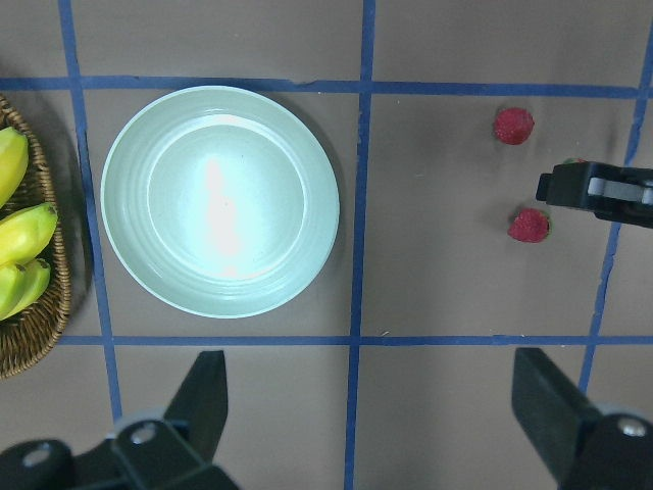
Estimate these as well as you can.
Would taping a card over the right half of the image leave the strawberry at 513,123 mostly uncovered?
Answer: no
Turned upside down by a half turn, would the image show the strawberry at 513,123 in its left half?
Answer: yes
